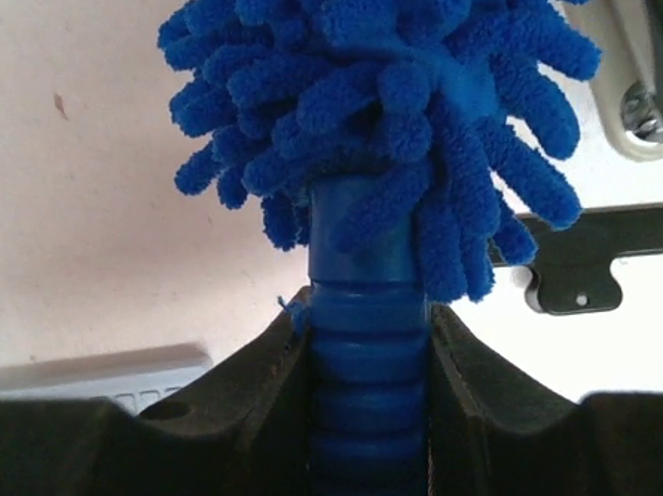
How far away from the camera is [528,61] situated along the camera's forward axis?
0.347 ft

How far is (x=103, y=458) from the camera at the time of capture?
0.117 feet

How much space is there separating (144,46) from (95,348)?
0.133 metres

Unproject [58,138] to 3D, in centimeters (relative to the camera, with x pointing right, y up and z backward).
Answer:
(-11.6, 4.7, -25.5)

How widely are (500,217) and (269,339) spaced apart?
0.155 ft

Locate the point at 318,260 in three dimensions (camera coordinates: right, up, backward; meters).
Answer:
(-0.002, -0.002, -0.114)

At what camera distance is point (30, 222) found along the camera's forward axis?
0.261 m

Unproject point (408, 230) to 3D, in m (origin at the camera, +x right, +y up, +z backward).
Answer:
(0.015, 0.003, -0.110)

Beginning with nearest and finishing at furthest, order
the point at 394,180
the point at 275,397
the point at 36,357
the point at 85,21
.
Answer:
the point at 275,397
the point at 394,180
the point at 85,21
the point at 36,357

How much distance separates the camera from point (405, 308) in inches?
4.39

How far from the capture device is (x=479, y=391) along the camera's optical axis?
0.083 m

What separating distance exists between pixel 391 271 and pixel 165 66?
18.1cm

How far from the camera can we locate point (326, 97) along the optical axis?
0.096 m

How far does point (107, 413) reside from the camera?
0.036 meters

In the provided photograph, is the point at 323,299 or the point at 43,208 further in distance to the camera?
the point at 43,208

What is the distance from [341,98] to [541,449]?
0.221 ft

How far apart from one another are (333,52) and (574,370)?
0.709 feet

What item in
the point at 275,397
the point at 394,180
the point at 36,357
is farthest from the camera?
the point at 36,357

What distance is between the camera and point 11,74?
0.827 ft

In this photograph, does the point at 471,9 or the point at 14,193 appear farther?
the point at 14,193

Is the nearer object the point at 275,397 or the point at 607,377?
the point at 275,397

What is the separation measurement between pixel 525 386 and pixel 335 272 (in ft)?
0.139

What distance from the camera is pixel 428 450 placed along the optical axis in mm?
116
